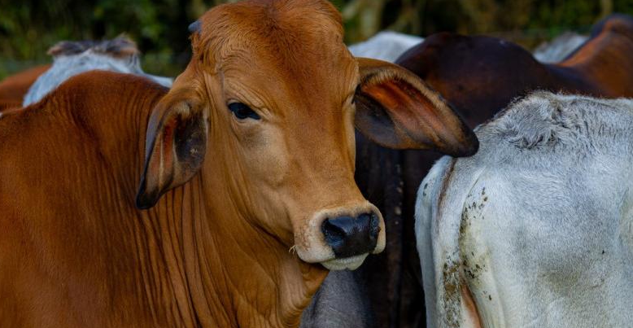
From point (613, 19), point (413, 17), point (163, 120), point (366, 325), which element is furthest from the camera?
point (413, 17)

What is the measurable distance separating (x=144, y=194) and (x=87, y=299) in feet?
1.42

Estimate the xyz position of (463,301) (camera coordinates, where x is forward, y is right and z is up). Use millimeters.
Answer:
(3916, 549, -514)

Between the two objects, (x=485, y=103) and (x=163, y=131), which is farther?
(x=485, y=103)

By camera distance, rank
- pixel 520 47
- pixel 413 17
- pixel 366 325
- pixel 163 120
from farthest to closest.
1. pixel 413 17
2. pixel 520 47
3. pixel 366 325
4. pixel 163 120

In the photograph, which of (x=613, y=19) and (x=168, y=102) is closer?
(x=168, y=102)

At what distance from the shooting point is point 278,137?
3.70 m

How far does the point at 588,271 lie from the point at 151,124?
1.62m

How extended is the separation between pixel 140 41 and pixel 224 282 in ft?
48.2

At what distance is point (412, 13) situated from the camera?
18.9 m

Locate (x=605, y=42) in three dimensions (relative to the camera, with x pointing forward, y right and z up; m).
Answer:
(6.82, 1.90, 0.80)

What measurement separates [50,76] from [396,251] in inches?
120

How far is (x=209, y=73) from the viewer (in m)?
3.92

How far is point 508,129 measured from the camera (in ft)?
13.4

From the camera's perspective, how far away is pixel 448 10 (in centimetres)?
1931

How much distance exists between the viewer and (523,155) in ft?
12.7

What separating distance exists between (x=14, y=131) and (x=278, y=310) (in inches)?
48.4

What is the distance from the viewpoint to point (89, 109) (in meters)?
4.15

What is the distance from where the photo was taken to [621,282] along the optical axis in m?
3.68

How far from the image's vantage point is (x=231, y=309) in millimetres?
4115

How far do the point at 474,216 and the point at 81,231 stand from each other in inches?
57.0

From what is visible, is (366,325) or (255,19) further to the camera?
(366,325)

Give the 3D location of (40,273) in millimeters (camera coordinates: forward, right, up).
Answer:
(3757, -982, -388)
